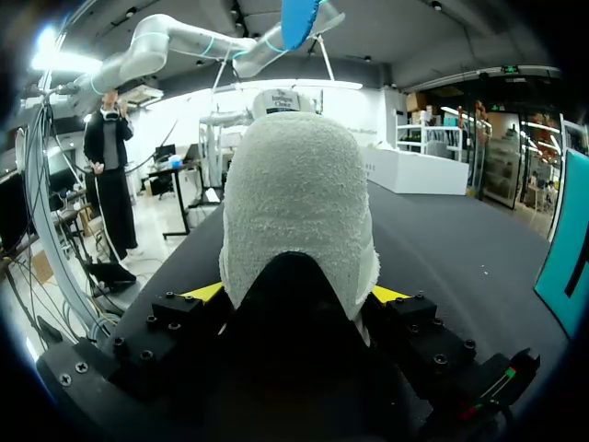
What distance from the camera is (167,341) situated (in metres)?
0.049

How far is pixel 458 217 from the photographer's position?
0.898 feet

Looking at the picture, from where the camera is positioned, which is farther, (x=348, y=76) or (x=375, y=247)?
(x=348, y=76)

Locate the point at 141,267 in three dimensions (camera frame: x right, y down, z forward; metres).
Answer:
(-1.402, 0.456, 1.316)

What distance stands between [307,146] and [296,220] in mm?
29

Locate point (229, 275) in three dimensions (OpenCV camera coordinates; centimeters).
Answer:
(-3.0, 2.6, 8.1)

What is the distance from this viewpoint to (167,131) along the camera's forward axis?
4.057 metres

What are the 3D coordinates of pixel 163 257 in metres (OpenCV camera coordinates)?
(-1.237, 0.375, 1.492)

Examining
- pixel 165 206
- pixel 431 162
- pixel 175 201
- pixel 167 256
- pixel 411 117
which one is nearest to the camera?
pixel 431 162

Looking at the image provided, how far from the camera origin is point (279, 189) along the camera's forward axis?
73mm

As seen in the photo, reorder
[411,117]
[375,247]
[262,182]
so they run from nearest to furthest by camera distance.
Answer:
[262,182] → [375,247] → [411,117]

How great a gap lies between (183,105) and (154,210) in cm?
300.5

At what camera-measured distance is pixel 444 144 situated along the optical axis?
2.484 metres

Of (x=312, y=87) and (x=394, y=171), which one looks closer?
(x=394, y=171)

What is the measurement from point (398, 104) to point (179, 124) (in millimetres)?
5867

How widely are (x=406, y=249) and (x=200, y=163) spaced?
227.5 centimetres

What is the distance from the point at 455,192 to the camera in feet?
1.402

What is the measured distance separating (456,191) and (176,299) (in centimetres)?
64.3

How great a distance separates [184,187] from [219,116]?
1087mm

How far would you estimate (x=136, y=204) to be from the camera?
3302 millimetres

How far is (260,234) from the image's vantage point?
75mm

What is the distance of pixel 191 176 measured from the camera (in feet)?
7.238
